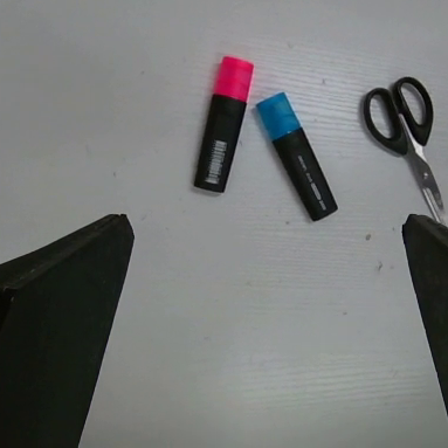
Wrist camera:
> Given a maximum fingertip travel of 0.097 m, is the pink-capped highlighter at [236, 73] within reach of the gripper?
No.
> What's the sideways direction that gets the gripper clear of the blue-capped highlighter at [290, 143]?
left
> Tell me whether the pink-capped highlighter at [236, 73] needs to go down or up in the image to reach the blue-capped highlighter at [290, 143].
down
